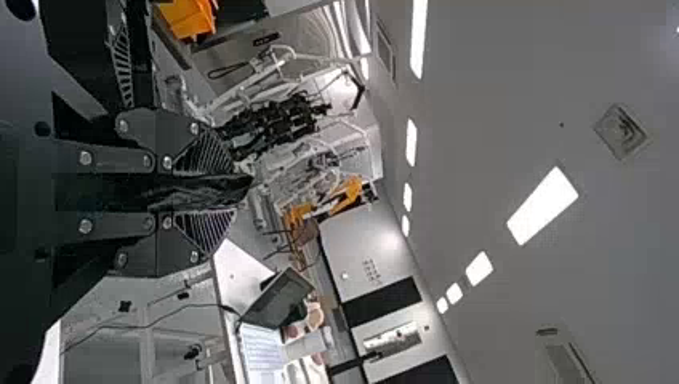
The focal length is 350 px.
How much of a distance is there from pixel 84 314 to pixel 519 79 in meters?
3.109

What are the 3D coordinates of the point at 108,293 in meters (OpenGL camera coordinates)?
(-1.128, -0.493, -1.642)

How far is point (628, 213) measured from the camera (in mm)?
2141

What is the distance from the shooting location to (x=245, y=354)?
1.017 meters

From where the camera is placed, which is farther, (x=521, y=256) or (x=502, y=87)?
(x=521, y=256)

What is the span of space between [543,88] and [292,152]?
12.097 ft

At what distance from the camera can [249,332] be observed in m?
1.101

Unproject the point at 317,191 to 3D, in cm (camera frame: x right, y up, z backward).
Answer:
(-44.1, -1.4, -568.3)

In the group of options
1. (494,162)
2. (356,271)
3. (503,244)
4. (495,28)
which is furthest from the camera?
(356,271)

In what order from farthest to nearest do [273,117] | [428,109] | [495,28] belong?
1. [428,109]
2. [273,117]
3. [495,28]

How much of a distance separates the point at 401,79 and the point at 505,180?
2.668 m

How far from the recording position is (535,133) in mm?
2760

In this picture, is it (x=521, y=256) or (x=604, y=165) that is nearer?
(x=604, y=165)

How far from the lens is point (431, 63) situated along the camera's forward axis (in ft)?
13.807

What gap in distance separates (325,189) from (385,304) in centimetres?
420.2

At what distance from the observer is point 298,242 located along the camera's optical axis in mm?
4625

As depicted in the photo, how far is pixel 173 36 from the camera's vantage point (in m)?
1.388

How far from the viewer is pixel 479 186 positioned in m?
4.149

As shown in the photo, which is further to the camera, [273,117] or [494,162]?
[494,162]

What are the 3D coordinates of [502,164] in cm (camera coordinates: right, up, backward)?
(156.6, 26.3, -345.9)

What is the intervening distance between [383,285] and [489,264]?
4.143 m

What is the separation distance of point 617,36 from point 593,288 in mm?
1928

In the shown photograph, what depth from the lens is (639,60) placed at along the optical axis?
1736 mm
